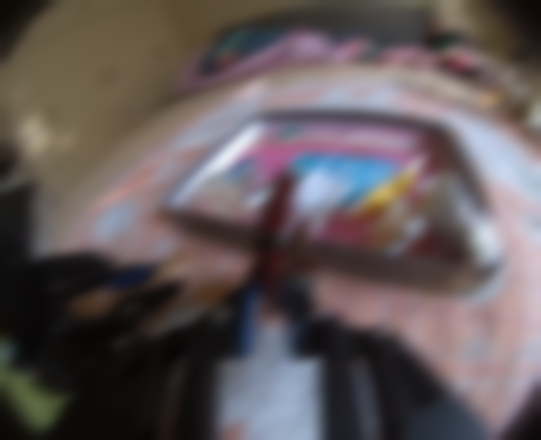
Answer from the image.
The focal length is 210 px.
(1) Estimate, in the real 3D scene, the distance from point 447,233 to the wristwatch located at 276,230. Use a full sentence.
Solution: Point 447,233 and the wristwatch located at 276,230 are 10.9 centimeters apart.
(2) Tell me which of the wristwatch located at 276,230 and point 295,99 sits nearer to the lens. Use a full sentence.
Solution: In the comparison between the wristwatch located at 276,230 and point 295,99, the closer to the camera is the wristwatch located at 276,230.
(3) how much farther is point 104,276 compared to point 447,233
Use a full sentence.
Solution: Point 104,276 is more remote from the camera than point 447,233 by 3.1 centimeters.
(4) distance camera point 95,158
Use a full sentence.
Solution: The picture puts point 95,158 at a depth of 144.2 centimeters.
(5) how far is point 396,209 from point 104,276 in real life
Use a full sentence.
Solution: The straight-line distance between point 104,276 and point 396,209 is 22.0 centimeters.
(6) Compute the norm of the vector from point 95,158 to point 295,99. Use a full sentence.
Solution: The straight-line distance between point 95,158 and point 295,99 is 205.2 centimeters.
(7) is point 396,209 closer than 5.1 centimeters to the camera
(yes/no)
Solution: no
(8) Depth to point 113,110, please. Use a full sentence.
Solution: The z-distance from the camera to point 113,110 is 144.8 centimeters.
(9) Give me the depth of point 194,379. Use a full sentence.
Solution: From where the picture was taken, point 194,379 is about 4.5 centimeters away.
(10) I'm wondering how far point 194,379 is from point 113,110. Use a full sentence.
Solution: As the crow flies, point 113,110 to point 194,379 is 242.4 centimeters.
